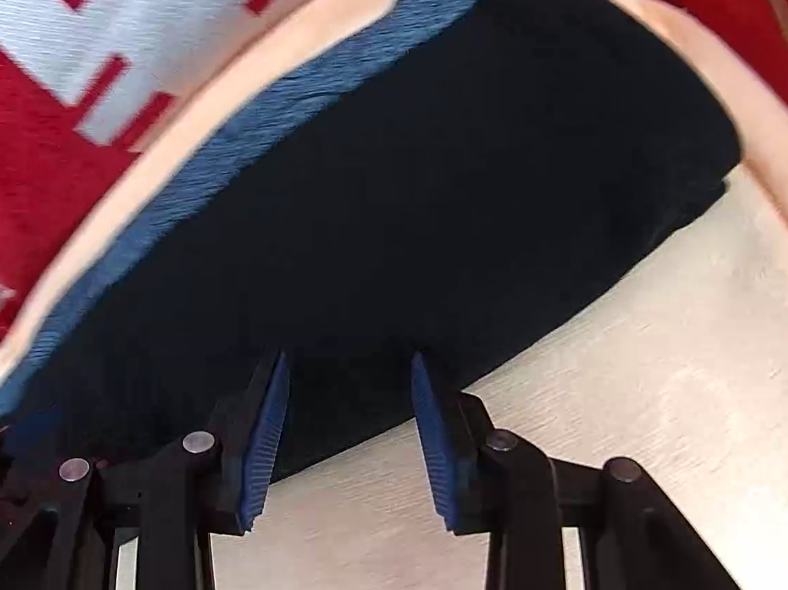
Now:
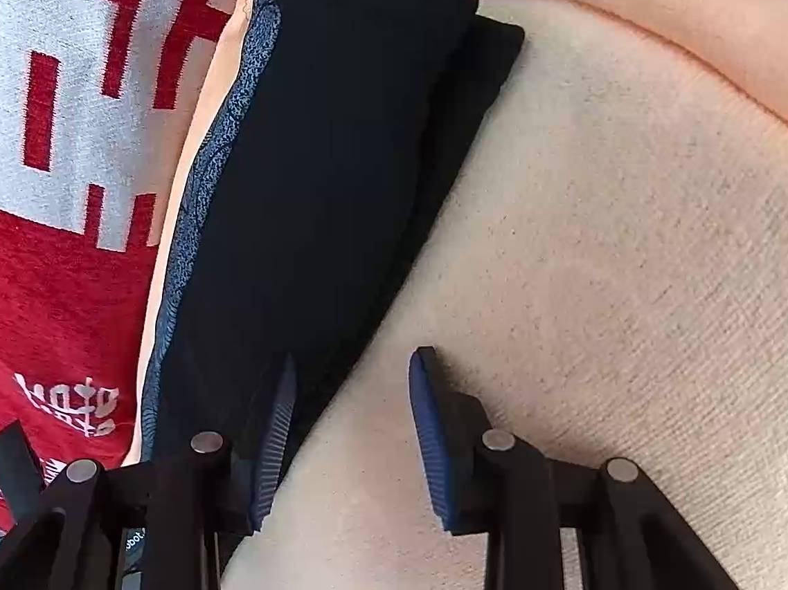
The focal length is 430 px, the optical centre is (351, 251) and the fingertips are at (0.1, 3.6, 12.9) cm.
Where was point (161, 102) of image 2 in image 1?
[254, 3]
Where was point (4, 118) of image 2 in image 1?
out of view
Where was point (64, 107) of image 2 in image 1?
out of view
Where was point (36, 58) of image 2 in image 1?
out of view
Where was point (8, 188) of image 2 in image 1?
[14, 11]
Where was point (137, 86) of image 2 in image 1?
out of view
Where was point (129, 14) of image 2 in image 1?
out of view
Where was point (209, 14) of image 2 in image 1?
out of view
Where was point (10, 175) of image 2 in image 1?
out of view
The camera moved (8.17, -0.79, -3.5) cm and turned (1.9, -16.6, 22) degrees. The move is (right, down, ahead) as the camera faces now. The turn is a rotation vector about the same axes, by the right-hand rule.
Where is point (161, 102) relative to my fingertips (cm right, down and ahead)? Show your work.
Same point in image 1: (254, 3)
Lens distortion: noticeable, but triangulation still works here
Corrected for the turn = (254, 3) rotated by (-1.9, 16.6, -22) degrees = (301, 61)
Disparity in x = 301 - 161 = 140 px
Pixels from centre = 301 - 351 = -50 px
Depth = (focal length * move right - pixels from centre * move ahead) / disparity = (430 * 8.17 - (-50) * (-3.5)) / 140 = (3513.1 - 175) / 140 = 3338.1 / 140 = 23.8 cm
Right of the camera: about -11.9 cm
Down from the camera: about -9.4 cm
From the fingertips = (right, down, depth) - fingertips = (-11.9, -9.4, 23.8) - (0.1, 3.6, 12.9) = (-12.0, -13.0, 10.9) cm
Between the fingers? no
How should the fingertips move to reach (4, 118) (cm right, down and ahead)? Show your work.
Same point in image 1: out of view, so can't triangulate
Depth by eye: about 19.2 cm
Right of the camera: about -21.6 cm
Down from the camera: about -8.3 cm
From the fingertips = (right, down, depth) - fingertips = (-21.6, -8.3, 19.2) - (0.1, 3.6, 12.9) = (-21.7, -11.9, 6.3) cm
Between the fingers? no
